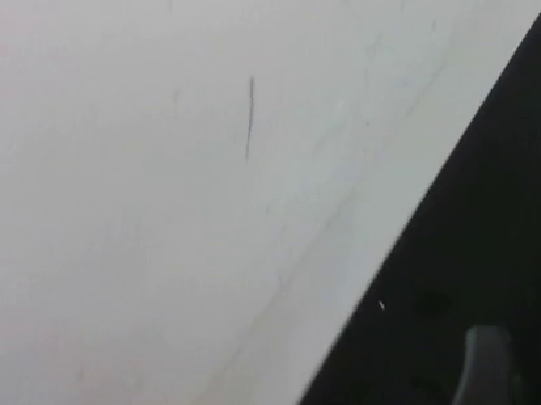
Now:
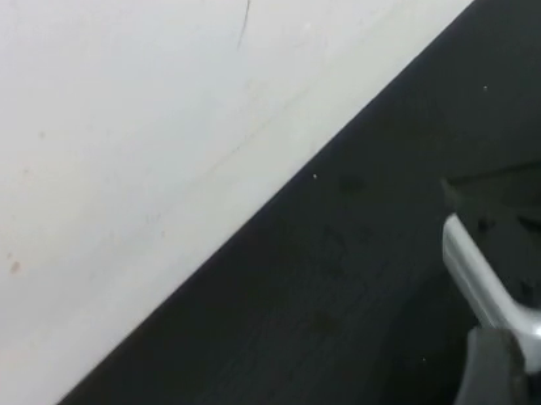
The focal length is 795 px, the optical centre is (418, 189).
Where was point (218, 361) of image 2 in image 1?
out of view
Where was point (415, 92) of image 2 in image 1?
[485, 164]
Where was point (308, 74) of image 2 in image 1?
[353, 170]
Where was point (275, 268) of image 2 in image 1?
out of view
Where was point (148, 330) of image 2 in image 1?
out of view
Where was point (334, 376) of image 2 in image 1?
out of view
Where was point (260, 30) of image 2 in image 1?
[277, 121]
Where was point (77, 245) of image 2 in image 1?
out of view
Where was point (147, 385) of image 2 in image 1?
out of view
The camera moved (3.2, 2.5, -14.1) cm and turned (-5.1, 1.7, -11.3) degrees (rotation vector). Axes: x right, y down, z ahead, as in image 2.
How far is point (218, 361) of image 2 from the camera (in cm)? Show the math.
Match in image 1: out of view, so can't triangulate
Depth by eye ≈ 46.7 cm
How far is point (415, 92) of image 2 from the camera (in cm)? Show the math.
Match in image 1: (485, 164)
Lens distortion: small
Corrected for the turn = (485, 164) rotated by (5.1, -1.7, 11.3) degrees = (472, 105)
Shift in x = 472 - 415 = 57 px
Pixels from centre = 472 - 418 = 54 px
Depth = (focal length * move right - pixels from centre * move ahead) / shift = (795 * 3.2 - 54 * (-14.1)) / 57 = (2544 - (-761.4)) / 57 = 3305.4 / 57 = 58.0 cm
